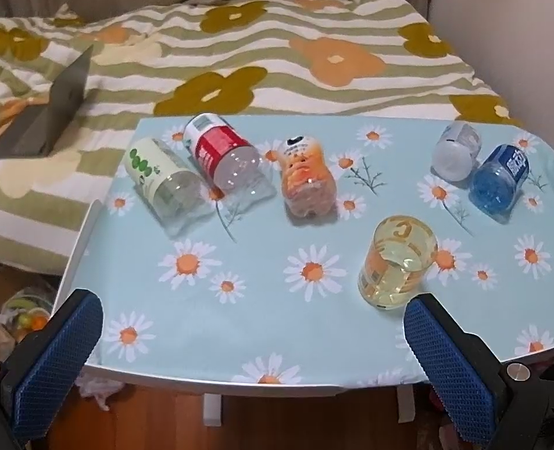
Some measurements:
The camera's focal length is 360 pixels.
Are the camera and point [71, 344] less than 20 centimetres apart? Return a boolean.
true
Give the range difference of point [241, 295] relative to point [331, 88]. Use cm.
-53.2 centimetres
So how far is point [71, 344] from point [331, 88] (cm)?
91.5 centimetres
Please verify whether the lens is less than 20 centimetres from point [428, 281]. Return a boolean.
false
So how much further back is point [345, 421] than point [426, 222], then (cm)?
49.6 centimetres
